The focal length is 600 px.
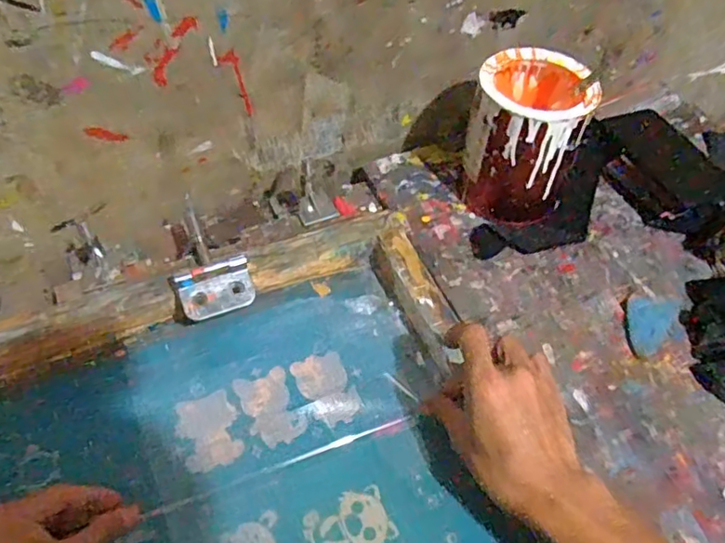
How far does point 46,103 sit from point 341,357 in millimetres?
320

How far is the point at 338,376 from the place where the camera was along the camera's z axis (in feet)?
1.621

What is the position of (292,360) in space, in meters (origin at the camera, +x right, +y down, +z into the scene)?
(-0.059, 0.074, 0.502)

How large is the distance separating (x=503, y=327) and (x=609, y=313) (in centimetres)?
9.9

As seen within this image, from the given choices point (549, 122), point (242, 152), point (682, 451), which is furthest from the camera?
point (242, 152)

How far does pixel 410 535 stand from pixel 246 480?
123 mm

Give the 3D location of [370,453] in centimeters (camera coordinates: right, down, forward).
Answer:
(0.6, 13.6, 45.0)

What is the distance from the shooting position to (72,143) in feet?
1.725

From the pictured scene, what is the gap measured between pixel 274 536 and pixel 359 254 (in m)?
0.245

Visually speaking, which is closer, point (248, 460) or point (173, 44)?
point (248, 460)

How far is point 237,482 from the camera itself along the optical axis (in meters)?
0.435

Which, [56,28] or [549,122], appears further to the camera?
[549,122]

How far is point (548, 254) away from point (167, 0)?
0.404 metres

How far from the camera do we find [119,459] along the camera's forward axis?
0.437 m

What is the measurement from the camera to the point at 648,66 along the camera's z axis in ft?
2.414

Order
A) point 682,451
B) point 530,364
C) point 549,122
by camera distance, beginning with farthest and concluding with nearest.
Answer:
point 549,122
point 682,451
point 530,364

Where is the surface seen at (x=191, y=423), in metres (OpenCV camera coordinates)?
(-0.132, 0.117, 0.461)

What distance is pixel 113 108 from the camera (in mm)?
516

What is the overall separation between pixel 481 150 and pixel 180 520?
1.317ft

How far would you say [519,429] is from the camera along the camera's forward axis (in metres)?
0.380

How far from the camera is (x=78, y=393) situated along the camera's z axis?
0.469m

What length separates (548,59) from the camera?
22.06 inches

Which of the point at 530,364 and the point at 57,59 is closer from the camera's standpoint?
the point at 530,364
